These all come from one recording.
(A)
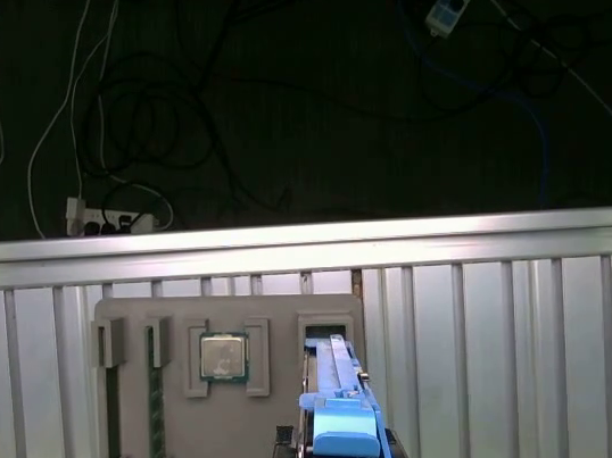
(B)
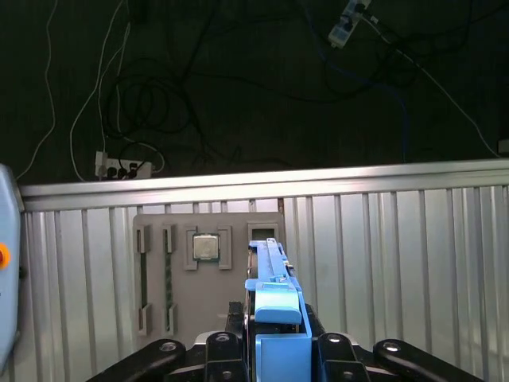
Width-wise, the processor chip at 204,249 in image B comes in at 0.034 meters.
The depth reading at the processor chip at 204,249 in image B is 0.425 meters.
